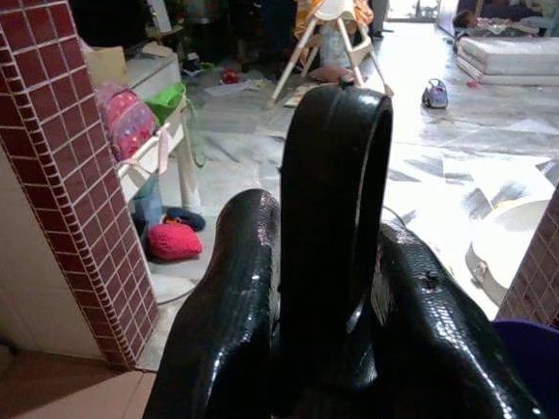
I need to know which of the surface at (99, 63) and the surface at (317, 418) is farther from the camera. surface at (99, 63)
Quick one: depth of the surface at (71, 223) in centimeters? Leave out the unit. 69.7
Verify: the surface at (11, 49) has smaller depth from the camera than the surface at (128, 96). Yes.
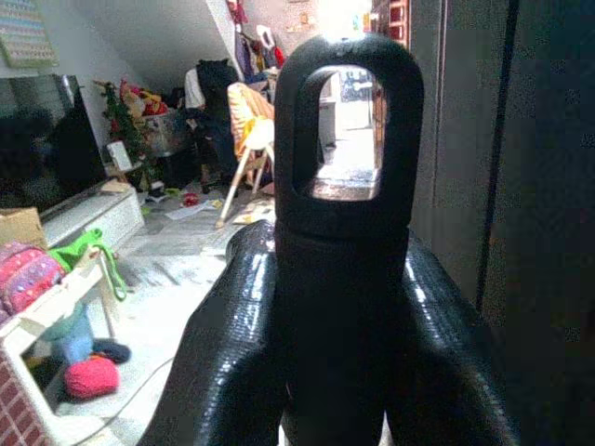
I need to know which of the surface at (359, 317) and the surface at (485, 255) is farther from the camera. surface at (485, 255)
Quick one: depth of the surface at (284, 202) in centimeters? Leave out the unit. 6.3
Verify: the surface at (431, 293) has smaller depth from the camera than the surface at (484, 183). Yes.
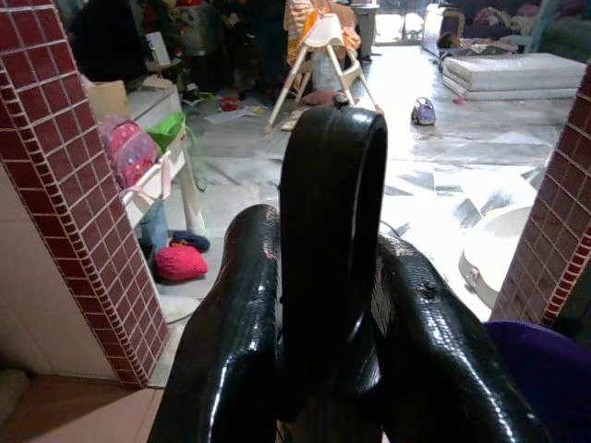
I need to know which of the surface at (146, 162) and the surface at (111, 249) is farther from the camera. surface at (146, 162)
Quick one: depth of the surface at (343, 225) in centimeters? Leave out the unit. 6.4
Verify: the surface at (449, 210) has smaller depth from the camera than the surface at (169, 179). No.
